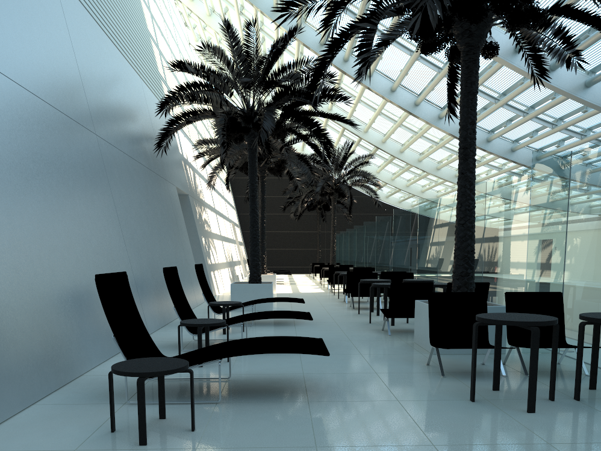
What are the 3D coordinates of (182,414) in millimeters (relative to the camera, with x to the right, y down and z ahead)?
(-986, 1553, 4163)

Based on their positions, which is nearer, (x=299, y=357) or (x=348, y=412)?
(x=348, y=412)

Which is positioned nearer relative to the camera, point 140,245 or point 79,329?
point 79,329

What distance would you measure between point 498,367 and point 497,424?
1.13 m

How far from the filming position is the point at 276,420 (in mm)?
3997

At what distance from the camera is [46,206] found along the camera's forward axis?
6.02 m

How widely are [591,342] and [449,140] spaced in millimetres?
15694

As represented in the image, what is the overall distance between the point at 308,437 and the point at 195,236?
13.7 m

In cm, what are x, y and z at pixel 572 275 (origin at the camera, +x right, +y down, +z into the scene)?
(349, 64, 672)

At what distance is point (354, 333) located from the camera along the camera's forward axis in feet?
28.5

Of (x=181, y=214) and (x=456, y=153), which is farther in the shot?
(x=456, y=153)

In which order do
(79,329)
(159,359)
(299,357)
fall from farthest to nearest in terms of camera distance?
1. (299,357)
2. (79,329)
3. (159,359)

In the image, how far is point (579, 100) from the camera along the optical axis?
44.1 feet

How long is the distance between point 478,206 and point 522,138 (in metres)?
10.6

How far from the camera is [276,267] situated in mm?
37592

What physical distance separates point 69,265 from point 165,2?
20.6m

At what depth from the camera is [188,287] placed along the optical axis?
512 inches

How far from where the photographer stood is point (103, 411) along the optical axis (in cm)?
425

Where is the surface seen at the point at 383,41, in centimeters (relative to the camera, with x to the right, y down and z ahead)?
(134, -289, 911)

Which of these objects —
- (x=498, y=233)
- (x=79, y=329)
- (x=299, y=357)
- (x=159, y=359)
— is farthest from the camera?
(x=498, y=233)

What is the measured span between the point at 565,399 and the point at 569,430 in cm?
94

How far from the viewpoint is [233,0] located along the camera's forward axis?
70.3 feet

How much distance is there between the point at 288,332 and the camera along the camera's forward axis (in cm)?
883
